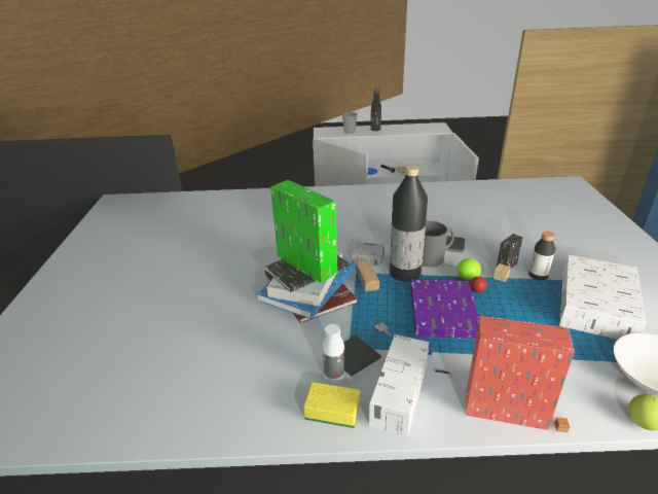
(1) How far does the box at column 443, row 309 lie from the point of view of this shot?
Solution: 114.5 centimeters
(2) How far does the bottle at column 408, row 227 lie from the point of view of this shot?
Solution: 120.0 centimeters
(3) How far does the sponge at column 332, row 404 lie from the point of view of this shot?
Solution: 90.6 centimeters
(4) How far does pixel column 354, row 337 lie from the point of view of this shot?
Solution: 110.4 centimeters
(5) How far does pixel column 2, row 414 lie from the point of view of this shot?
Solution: 95.8 centimeters
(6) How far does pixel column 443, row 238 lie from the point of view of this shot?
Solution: 130.7 centimeters
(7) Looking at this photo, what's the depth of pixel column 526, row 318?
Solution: 114.8 centimeters
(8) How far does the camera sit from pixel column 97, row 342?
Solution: 112.8 centimeters
